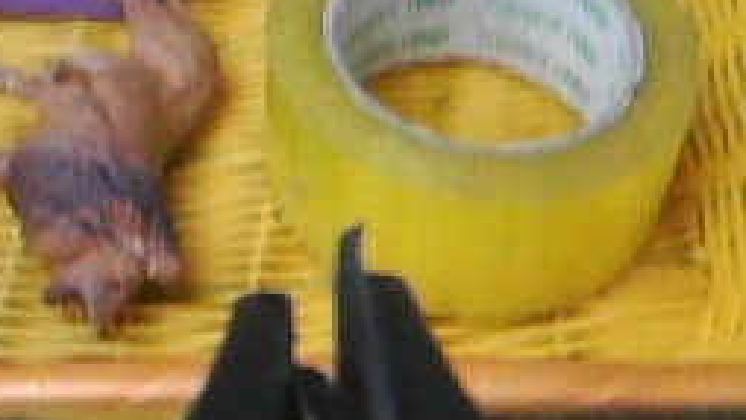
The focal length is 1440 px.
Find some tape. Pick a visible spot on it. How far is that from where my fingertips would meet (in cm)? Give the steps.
Where the fingertips would meet: at (336, 397), depth: about 11.7 cm
Tape: at (500, 227), depth: about 33.5 cm
Forward = object depth - fingertip depth = 33.5 - 11.7 = 21.8 cm
Right of the fingertips: about 4.4 cm
Down from the fingertips: about 2.1 cm
Straight-line distance = sqrt(forward^2 + right^2 + down^2) = sqrt(21.8^2 + 4.4^2 + 2.1^2) = 22.3 cm
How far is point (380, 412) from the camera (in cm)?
9.0
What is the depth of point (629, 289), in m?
0.371
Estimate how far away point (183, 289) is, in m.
0.367
